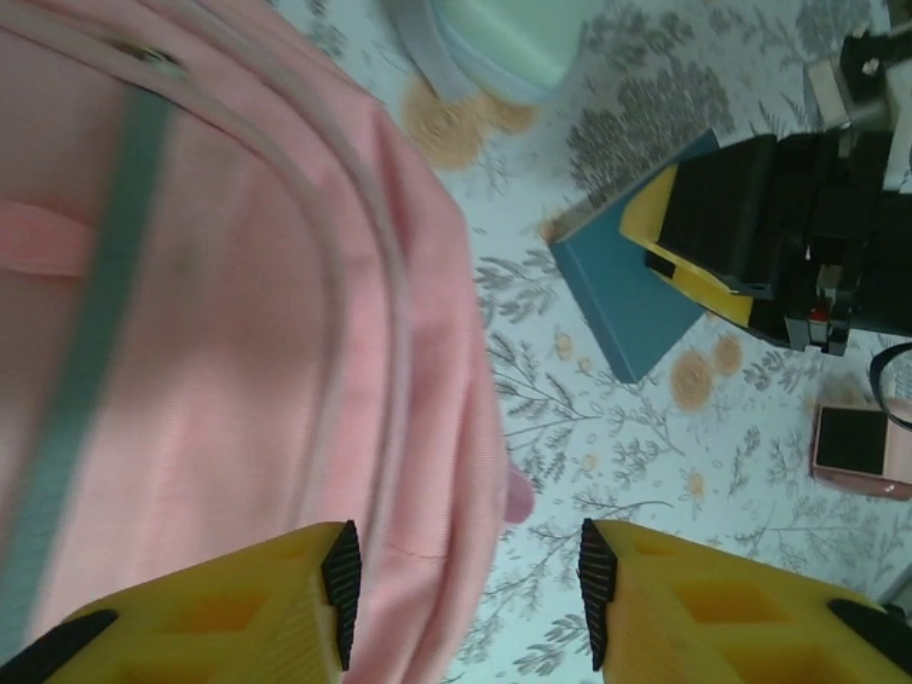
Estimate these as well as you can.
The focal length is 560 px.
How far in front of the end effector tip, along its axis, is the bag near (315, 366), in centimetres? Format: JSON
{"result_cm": 6.1}
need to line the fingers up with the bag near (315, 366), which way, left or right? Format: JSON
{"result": "left"}
